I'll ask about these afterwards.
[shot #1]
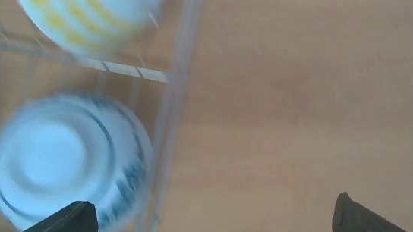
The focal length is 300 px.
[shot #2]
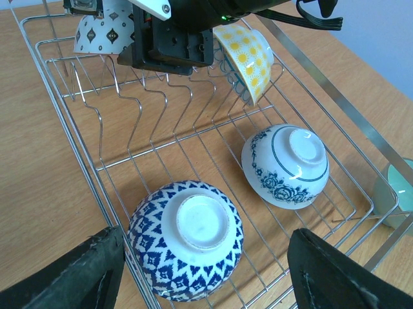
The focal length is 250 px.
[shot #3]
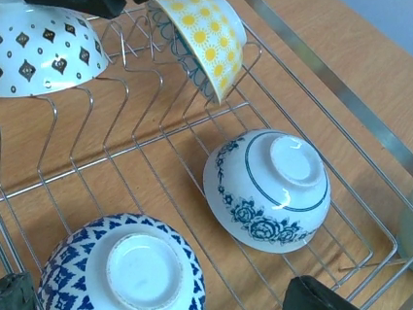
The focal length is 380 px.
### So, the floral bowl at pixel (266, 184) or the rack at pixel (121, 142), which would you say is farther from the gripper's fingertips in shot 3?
the rack

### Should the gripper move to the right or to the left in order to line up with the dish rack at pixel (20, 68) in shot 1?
left

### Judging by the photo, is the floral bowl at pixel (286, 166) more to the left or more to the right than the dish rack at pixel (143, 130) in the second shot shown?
right

